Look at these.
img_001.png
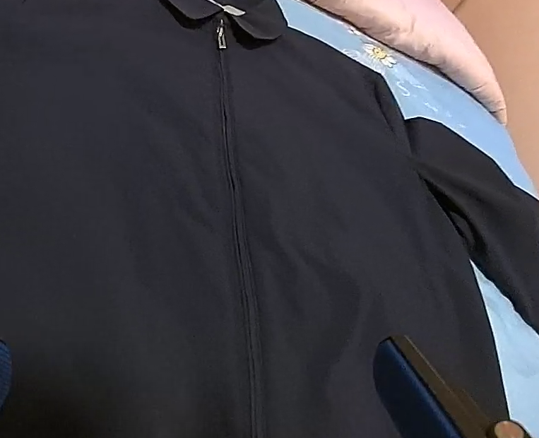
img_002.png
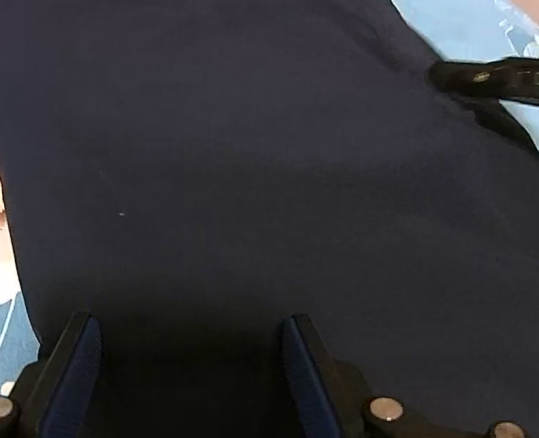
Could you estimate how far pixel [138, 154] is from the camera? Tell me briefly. Around 14.6 cm.
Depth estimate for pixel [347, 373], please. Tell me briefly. Maybe 9.5 cm.
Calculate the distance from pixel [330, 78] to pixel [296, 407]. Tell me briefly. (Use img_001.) About 33.8 cm apart.
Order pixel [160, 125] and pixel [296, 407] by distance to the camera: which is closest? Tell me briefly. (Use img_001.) Pixel [296, 407], by the look of it.
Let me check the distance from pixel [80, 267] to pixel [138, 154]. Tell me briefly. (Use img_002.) Around 4.5 cm, point to point.
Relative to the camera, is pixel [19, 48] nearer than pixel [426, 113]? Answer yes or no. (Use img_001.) yes
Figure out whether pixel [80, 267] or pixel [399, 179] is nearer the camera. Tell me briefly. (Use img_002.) Pixel [80, 267].
